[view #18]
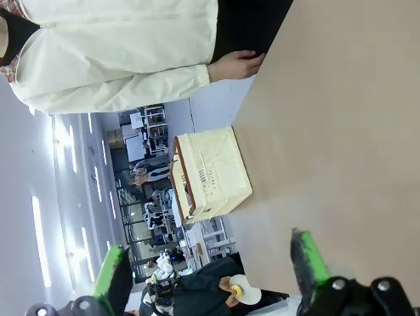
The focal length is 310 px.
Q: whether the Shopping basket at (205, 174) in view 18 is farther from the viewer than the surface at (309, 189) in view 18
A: yes
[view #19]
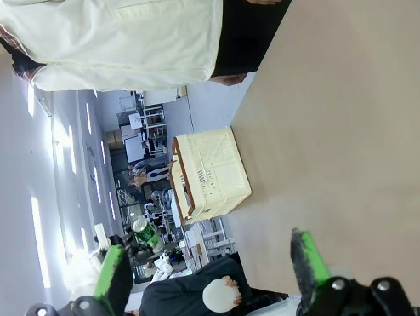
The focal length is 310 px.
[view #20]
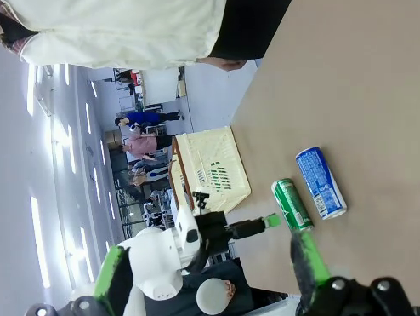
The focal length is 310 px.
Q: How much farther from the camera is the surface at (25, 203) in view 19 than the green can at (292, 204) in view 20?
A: 90.4 inches
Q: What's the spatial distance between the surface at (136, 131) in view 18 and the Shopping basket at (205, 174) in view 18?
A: approximately 170.3 inches
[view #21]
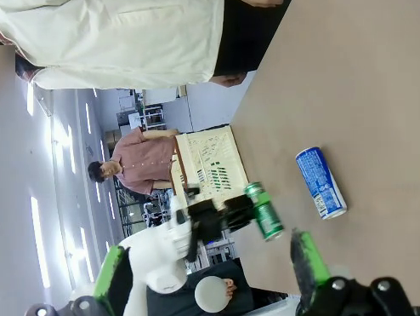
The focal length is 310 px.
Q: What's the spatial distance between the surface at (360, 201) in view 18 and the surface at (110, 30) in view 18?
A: approximately 25.1 inches
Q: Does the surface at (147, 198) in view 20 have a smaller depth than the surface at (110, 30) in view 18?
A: no
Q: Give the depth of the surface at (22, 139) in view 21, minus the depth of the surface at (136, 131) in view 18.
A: -71.6 inches
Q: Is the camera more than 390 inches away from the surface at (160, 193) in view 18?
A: no
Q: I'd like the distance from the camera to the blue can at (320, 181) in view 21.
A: approximately 21.0 inches
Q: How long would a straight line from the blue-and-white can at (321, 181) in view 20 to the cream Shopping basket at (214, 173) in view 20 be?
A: approximately 19.5 inches
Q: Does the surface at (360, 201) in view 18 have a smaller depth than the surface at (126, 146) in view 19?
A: yes
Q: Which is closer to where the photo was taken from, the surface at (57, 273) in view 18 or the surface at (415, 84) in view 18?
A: the surface at (415, 84) in view 18
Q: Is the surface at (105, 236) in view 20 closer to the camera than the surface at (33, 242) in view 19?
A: no
